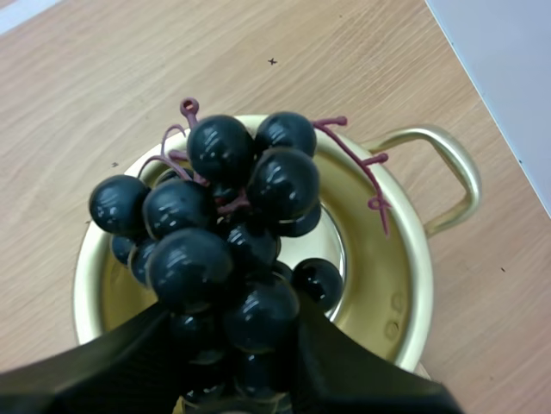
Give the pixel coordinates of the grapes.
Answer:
[225, 216]

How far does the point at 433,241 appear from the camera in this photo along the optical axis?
240 mm

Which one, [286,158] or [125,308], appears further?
[125,308]

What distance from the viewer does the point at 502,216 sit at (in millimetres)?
246

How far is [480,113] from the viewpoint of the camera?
24.3 cm

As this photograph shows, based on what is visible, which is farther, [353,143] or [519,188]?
[519,188]

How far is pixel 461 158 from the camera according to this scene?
0.142m

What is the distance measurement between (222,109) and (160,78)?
0.044 meters

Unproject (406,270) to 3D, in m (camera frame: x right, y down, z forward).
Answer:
(0.063, 0.029, 0.162)

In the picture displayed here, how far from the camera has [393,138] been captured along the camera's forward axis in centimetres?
15.2

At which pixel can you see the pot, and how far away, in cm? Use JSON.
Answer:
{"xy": [404, 289], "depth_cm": 16.5}

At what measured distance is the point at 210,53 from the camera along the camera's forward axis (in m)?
0.216

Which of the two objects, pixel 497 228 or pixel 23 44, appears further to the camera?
pixel 497 228

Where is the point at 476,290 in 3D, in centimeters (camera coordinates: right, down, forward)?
(14.7, 5.9, 24.5)

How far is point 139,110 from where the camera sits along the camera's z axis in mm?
211

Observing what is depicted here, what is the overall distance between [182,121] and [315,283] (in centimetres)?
14.7

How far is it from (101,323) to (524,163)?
29.2 cm

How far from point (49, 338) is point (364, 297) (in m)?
0.198

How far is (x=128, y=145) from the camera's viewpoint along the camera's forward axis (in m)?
0.211
